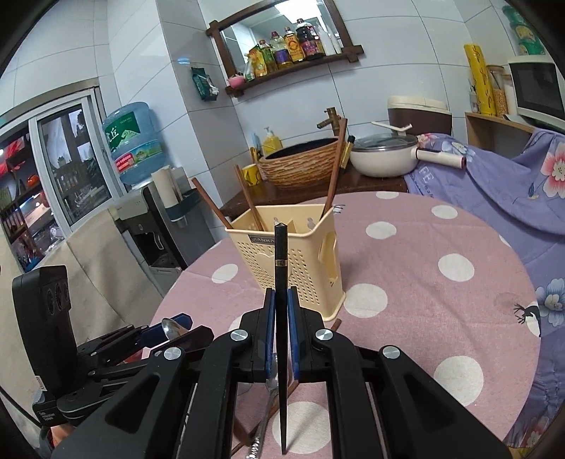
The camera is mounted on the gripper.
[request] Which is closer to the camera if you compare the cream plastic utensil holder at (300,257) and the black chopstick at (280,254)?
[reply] the black chopstick
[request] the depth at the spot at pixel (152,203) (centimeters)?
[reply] 81cm
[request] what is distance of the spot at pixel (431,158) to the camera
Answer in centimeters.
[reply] 54cm
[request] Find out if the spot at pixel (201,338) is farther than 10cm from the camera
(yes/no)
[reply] yes
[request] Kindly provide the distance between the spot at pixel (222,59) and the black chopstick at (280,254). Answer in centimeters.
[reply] 138cm
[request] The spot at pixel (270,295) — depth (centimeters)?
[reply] 11cm
